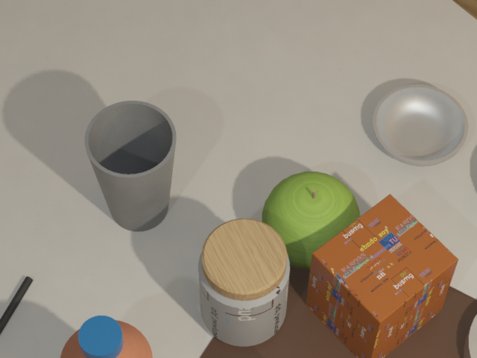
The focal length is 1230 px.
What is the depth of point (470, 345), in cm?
97.9
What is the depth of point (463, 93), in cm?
113.7
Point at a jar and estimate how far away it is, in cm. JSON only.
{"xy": [244, 282], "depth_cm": 92.5}
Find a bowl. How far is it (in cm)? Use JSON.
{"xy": [419, 124], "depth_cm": 111.4}
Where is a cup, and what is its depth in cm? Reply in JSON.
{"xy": [131, 151], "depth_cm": 104.8}
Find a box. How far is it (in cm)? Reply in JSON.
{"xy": [379, 280], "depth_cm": 93.2}
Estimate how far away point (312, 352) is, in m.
1.002
